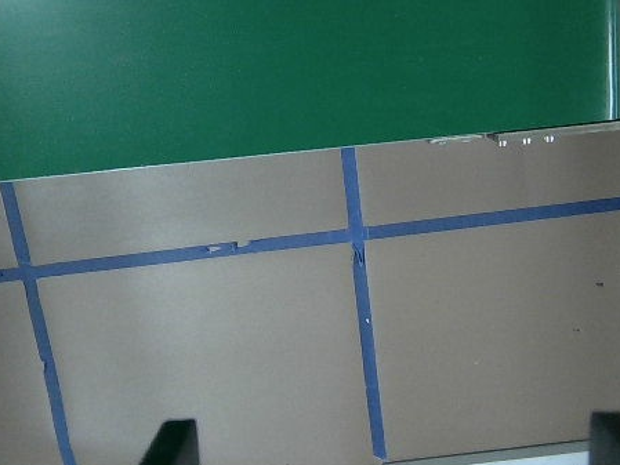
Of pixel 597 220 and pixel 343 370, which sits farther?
pixel 343 370

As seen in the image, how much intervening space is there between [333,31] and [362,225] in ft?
0.500

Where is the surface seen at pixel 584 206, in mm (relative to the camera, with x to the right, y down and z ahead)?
(199, -19, 455)

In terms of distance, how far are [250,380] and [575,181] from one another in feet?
0.931

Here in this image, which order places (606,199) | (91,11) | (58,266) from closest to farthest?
(91,11)
(606,199)
(58,266)

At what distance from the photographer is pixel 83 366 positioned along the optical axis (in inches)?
19.93

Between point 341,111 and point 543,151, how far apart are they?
0.164 meters

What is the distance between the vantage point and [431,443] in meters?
0.512

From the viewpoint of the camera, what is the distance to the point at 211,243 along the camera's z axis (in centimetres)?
47.5

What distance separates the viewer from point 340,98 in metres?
0.373

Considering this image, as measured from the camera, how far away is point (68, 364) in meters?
0.506

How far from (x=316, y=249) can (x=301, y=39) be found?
16.3 centimetres

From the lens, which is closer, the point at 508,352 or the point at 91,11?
the point at 91,11

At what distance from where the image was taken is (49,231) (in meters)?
0.477

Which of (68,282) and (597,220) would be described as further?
(68,282)

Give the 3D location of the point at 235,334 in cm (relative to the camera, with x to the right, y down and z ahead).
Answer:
(-5.6, 7.7, 49.4)

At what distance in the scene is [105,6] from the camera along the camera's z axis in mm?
369

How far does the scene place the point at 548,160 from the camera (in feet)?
1.468

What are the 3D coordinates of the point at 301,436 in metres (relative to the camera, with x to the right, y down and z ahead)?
(-0.006, 0.160, 0.515)

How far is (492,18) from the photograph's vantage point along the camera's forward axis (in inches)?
14.13

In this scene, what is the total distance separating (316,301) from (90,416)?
0.659 feet

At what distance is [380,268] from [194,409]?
184mm

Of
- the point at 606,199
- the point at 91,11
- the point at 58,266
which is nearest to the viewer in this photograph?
the point at 91,11
